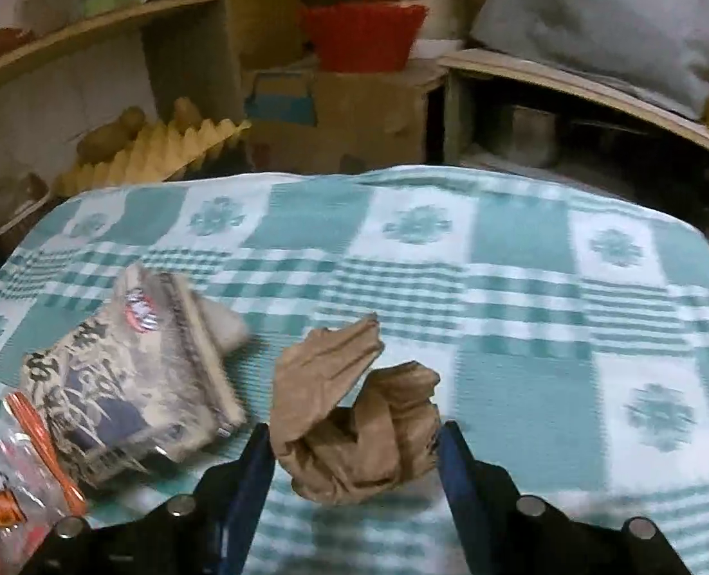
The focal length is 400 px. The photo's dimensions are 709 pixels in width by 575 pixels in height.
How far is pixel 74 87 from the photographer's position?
1.799 ft

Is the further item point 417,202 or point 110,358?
point 417,202

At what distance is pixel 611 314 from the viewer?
0.687 feet

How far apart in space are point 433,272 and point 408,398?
13.9 cm

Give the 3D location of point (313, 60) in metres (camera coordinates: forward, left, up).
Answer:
(0.738, 0.086, 0.486)

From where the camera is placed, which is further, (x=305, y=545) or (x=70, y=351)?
(x=70, y=351)

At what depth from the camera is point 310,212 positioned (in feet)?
0.97

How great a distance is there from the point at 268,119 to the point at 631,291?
639 millimetres

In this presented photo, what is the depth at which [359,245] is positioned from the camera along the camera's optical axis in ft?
0.88

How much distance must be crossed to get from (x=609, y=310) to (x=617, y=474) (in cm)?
11.2

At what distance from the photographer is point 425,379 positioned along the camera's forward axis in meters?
0.12

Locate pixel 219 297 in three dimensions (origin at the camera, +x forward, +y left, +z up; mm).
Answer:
(237, 84, -5)

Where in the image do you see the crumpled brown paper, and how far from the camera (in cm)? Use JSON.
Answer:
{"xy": [358, 418], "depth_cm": 10.9}

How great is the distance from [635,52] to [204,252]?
27.96 inches

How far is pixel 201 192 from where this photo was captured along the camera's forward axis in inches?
12.76

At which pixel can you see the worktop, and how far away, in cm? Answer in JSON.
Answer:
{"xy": [579, 303], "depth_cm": 21.8}

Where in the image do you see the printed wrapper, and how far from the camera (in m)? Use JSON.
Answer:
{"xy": [128, 393], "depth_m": 0.151}

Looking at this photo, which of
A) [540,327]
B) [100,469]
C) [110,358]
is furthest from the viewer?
[540,327]

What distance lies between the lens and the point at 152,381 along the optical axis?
0.513ft

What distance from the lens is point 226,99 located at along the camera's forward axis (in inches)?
25.53
